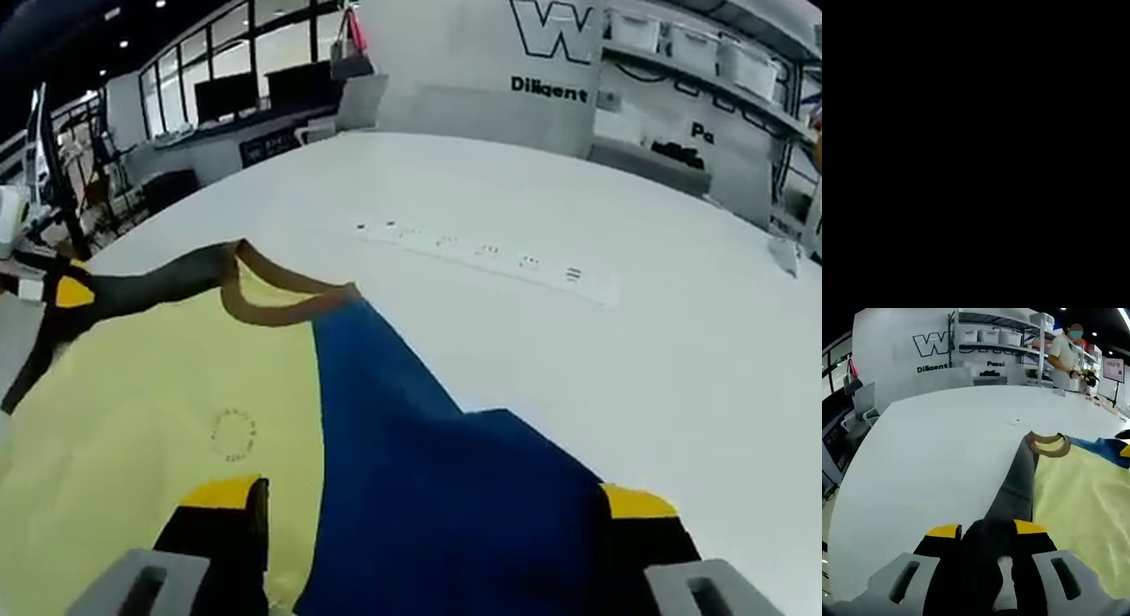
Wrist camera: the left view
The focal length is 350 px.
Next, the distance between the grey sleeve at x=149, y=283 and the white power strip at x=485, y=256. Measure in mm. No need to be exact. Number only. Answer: 331
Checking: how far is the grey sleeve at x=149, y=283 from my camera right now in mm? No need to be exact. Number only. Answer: 268
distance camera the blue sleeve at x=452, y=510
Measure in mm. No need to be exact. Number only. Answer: 134
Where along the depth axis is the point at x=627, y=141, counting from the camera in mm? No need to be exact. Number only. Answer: 1370
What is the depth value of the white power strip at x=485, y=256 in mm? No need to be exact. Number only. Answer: 318
